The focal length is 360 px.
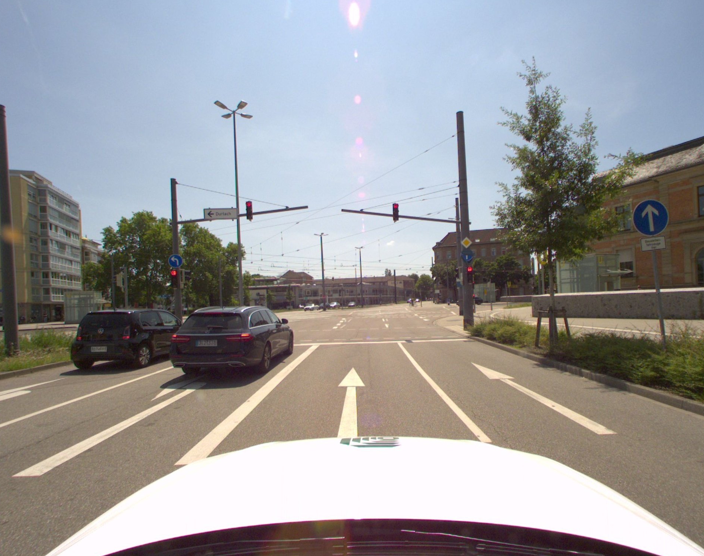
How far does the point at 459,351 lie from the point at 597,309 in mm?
12902

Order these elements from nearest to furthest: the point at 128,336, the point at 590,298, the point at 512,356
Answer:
the point at 128,336 → the point at 512,356 → the point at 590,298

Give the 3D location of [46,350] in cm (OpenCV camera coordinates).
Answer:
(-842, 199, 1019)

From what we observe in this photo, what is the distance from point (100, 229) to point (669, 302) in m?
81.0

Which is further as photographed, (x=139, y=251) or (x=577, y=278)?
(x=139, y=251)

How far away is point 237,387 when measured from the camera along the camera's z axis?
6.74 metres

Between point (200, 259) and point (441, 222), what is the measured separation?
69890mm

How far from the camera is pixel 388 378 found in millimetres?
7035

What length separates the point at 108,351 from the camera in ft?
28.6

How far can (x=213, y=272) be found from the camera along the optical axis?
76.4 meters

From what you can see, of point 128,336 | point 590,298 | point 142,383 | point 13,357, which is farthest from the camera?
point 590,298

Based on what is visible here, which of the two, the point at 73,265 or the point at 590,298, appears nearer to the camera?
the point at 590,298

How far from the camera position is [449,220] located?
59.0ft

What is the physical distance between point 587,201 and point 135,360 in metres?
11.8

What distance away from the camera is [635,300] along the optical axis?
56.1 feet

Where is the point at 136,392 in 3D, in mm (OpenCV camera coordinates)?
(-3819, 2025, 6451)

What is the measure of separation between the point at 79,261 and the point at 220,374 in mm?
87236

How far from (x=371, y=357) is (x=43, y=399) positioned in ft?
22.8

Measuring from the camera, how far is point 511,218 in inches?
398

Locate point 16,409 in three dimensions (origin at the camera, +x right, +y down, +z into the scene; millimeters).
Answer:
(-5121, 1999, 5603)

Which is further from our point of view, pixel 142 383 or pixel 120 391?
pixel 142 383

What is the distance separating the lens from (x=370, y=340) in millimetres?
14365

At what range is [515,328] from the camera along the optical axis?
11.7 m
